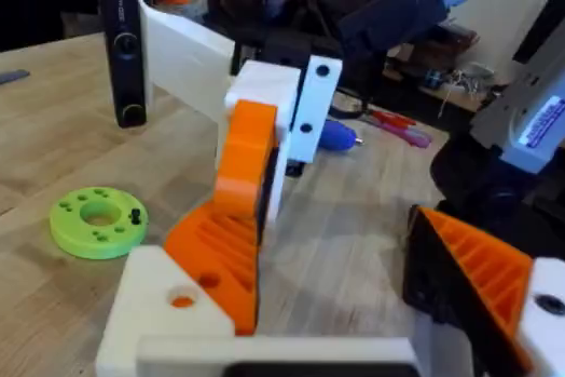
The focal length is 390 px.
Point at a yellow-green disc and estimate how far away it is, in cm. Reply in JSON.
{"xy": [99, 216], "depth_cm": 39.9}
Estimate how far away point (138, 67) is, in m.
0.319
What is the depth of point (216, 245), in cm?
13.3
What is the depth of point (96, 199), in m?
0.397
